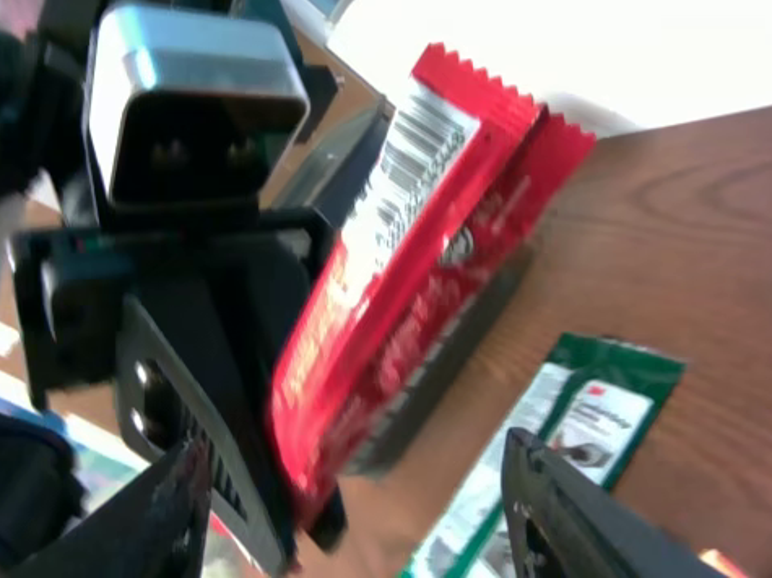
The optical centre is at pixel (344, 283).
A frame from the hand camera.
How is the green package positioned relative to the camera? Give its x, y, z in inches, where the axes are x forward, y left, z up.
17.5, -8.2, -4.1

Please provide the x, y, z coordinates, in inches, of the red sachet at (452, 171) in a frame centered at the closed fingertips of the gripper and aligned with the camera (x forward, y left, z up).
-0.5, -0.7, 2.1

